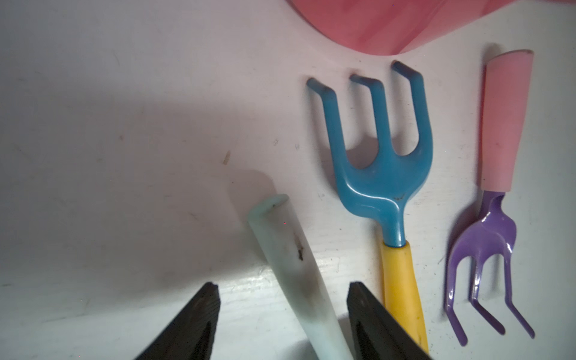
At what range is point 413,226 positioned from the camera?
158mm

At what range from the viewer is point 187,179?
11.0cm

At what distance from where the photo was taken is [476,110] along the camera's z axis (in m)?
0.170

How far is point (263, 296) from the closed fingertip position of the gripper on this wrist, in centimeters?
4.0

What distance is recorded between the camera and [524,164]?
0.194m

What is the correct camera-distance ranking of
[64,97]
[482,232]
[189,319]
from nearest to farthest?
[189,319]
[64,97]
[482,232]

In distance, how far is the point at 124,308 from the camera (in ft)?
0.347

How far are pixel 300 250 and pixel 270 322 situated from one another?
0.062 metres

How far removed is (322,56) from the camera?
0.416ft

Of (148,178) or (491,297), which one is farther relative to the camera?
(491,297)

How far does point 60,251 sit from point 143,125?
68 millimetres

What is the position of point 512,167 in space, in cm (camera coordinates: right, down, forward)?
(18.0, -0.6, 15.9)

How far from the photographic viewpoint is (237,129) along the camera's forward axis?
0.380 ft

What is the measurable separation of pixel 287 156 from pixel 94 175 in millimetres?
99

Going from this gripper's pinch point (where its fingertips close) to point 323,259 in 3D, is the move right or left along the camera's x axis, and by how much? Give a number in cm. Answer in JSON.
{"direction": "right", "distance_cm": 2.7}

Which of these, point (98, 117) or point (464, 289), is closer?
point (98, 117)

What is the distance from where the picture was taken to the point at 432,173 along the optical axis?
0.526 ft

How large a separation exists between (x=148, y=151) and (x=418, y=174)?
0.516ft

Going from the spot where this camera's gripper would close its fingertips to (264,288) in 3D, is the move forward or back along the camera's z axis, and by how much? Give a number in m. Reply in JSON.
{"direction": "forward", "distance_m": 0.032}

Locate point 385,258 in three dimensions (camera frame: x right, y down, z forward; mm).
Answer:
(67, 51, 134)

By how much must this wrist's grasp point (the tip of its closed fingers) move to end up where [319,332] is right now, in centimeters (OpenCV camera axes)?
(1.9, 2.9, 1.4)

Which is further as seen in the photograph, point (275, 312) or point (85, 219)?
point (275, 312)

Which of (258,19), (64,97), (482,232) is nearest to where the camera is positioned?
(64,97)

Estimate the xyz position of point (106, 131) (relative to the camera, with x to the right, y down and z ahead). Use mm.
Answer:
(-87, -20, 99)

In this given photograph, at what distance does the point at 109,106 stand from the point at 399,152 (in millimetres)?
178

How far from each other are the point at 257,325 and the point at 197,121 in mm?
121

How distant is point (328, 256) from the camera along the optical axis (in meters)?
0.138
